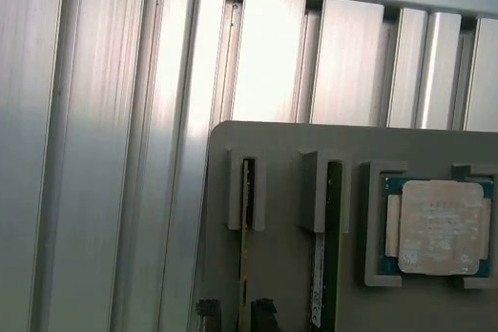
The span of the processor from edge to edge is 5 cm.
Measured point to point, the grey holder at (284, 153) and the processor at (438, 226) are 8 cm apart.
The processor appears at a camera distance of 17 cm.
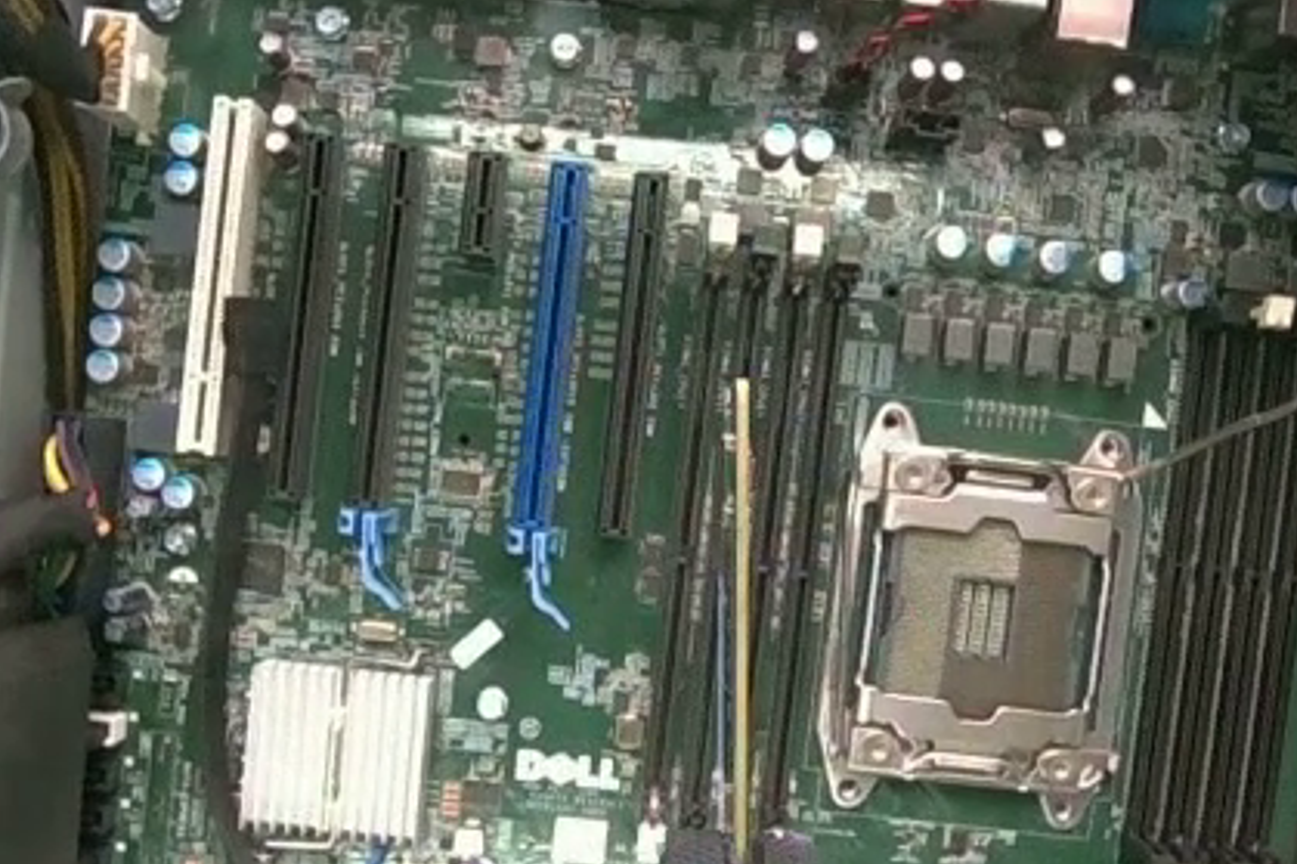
The span of the finned silver heatsink from edge to edge is 4 cm.
Measured point to point, the finned silver heatsink at (335, 750) and the square metal-framed CPU socket at (979, 624) are 16 cm apart.
The finned silver heatsink appears at a camera distance of 30 cm.
